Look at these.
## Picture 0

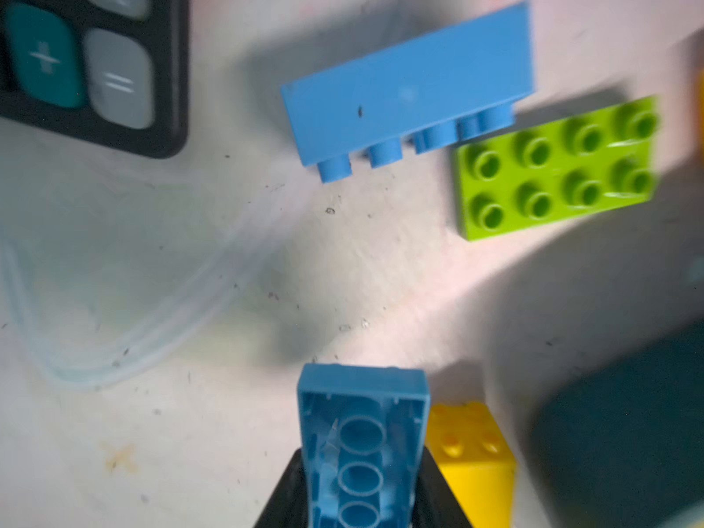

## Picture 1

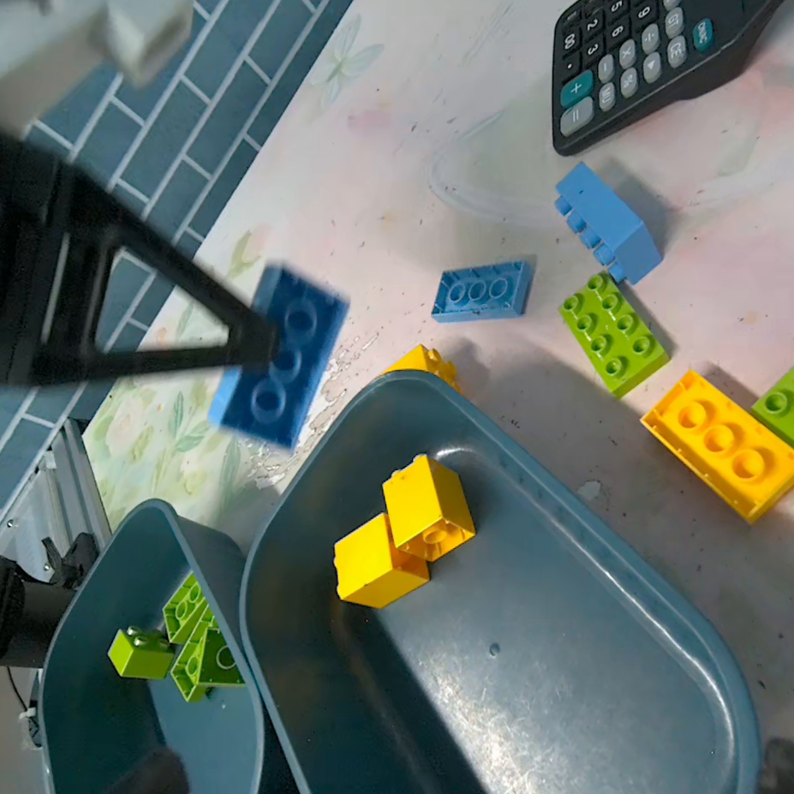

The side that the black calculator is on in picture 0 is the left.
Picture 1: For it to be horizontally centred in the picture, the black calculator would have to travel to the left.
